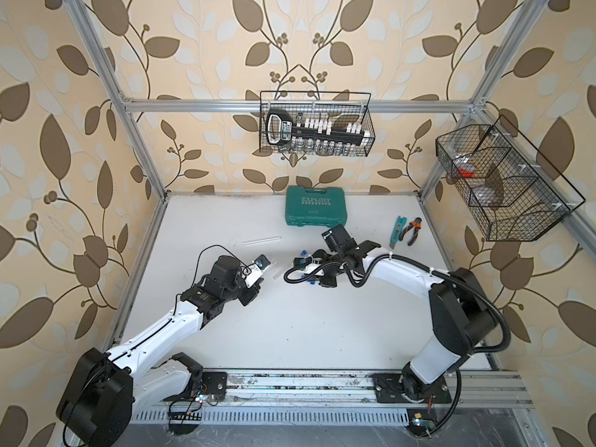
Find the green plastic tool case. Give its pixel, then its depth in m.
(331, 211), 1.110 m
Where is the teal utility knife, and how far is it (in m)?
(400, 222), 1.117 m
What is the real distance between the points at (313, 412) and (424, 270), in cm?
49.1
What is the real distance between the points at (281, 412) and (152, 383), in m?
0.37
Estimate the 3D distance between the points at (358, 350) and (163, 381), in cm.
54.9
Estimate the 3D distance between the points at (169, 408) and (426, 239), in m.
1.03
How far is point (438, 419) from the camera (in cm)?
70.8
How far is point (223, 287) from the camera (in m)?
0.64
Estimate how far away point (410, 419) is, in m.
0.71
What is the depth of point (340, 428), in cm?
70.1
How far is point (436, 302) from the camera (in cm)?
47.0
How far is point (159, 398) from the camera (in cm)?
56.5
